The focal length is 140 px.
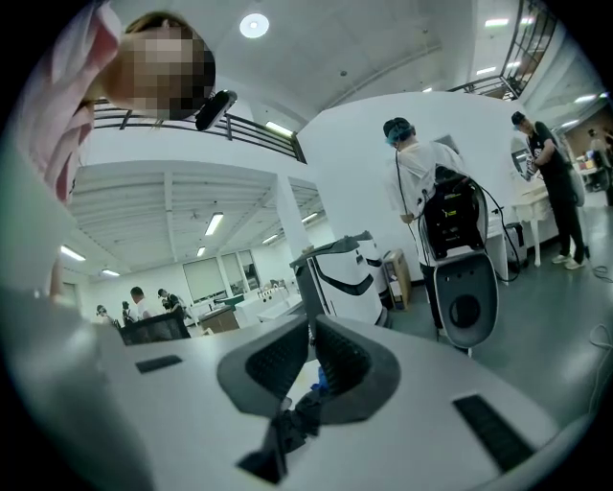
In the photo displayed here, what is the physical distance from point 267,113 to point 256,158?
14.159 ft

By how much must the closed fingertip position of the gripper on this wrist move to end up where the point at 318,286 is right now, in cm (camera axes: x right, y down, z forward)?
(8.1, 33.0, 117.7)

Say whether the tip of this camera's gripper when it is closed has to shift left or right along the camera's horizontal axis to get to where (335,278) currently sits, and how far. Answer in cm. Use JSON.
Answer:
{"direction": "right", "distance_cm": 22.1}

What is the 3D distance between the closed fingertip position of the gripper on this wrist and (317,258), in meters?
1.15

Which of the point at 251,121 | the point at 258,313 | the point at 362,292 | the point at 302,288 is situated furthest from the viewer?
the point at 258,313

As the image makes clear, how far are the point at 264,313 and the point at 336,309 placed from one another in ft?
3.32

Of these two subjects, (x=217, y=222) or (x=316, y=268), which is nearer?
(x=316, y=268)

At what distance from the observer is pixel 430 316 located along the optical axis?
3.833 ft

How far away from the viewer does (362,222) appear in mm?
2318

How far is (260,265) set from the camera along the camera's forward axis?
5.92 meters

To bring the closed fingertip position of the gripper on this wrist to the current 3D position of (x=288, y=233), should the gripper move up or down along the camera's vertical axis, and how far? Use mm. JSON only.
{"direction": "up", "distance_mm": 212}

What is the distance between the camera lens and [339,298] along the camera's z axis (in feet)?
3.86

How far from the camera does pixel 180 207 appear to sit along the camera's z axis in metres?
2.12

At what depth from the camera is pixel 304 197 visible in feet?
13.23

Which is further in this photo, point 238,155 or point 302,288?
point 238,155

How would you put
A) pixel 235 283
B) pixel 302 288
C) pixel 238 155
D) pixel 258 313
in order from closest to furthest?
pixel 302 288, pixel 238 155, pixel 258 313, pixel 235 283

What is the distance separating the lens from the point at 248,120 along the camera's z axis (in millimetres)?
2147

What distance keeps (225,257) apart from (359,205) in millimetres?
5706

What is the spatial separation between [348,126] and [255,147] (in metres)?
1.67

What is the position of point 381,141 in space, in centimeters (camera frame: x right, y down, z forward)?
(112.0, -161.3, 185.3)

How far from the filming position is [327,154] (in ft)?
8.26

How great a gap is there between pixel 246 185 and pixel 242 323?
11.980 ft

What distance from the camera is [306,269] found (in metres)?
1.36

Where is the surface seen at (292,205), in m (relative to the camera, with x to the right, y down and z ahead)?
(-0.267, -0.581, 2.128)

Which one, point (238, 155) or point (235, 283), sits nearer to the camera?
point (238, 155)

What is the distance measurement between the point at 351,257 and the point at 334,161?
2058mm

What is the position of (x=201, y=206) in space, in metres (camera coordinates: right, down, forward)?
(-2.181, -0.753, 2.453)
